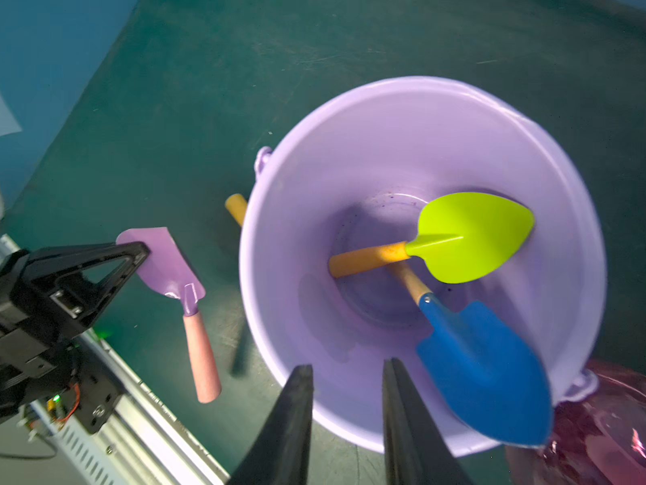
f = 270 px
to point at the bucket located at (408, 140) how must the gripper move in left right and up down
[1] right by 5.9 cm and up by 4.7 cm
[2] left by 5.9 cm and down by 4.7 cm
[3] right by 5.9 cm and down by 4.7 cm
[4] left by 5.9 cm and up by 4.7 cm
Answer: 1
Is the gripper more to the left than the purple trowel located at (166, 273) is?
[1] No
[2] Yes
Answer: 1
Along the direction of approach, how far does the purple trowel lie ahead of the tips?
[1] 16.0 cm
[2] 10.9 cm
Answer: 1
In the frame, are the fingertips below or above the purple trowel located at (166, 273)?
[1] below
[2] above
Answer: 1
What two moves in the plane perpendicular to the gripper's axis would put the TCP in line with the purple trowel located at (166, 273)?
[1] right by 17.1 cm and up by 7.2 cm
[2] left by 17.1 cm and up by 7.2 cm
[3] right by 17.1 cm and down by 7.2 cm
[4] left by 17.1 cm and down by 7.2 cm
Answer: 4
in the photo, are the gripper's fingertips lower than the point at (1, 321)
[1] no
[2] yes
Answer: 2
